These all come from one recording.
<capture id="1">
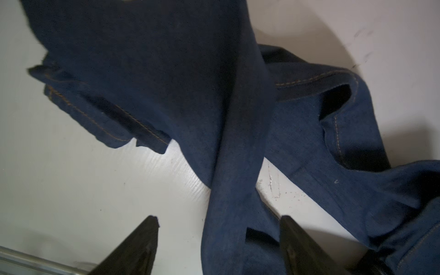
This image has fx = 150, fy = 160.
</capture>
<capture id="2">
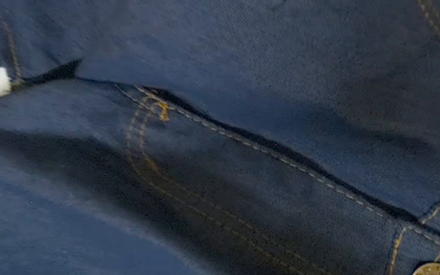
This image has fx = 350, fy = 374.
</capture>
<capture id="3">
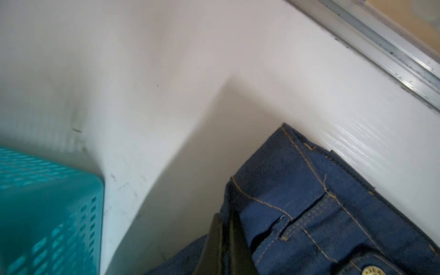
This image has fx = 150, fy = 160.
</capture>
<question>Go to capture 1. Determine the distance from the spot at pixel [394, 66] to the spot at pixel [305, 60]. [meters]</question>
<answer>0.102</answer>
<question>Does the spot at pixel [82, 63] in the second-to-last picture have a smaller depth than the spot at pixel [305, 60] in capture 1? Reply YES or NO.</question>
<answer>NO</answer>
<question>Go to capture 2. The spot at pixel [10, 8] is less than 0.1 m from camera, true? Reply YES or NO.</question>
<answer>NO</answer>
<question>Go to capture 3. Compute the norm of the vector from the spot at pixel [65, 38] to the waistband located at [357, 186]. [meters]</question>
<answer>0.326</answer>
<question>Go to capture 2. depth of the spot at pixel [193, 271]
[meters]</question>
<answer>0.161</answer>
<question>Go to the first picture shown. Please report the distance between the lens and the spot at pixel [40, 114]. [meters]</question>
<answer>0.161</answer>
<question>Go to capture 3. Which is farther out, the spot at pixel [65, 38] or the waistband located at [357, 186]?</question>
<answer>spot at pixel [65, 38]</answer>
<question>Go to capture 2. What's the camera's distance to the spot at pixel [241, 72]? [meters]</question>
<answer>0.148</answer>
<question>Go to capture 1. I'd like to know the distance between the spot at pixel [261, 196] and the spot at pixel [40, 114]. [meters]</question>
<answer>0.271</answer>
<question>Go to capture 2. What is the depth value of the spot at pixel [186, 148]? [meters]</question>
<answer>0.207</answer>
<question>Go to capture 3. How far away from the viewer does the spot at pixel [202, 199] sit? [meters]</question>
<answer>0.172</answer>
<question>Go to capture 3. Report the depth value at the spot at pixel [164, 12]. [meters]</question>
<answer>0.151</answer>
